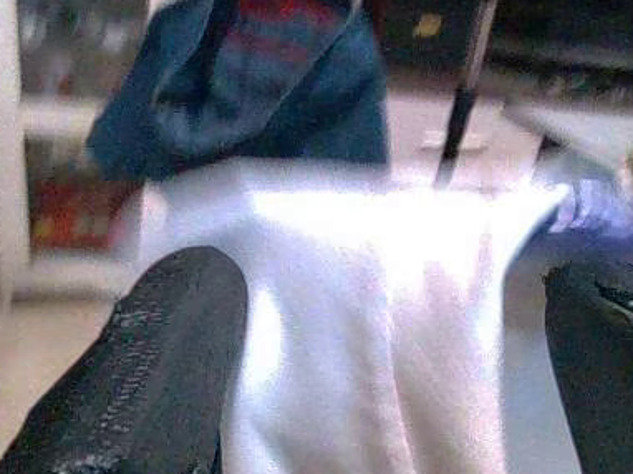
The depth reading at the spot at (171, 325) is 75 millimetres.
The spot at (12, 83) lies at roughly 1141 millimetres from the camera.
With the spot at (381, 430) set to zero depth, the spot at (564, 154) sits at 766 millimetres.
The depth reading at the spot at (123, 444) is 60 millimetres.
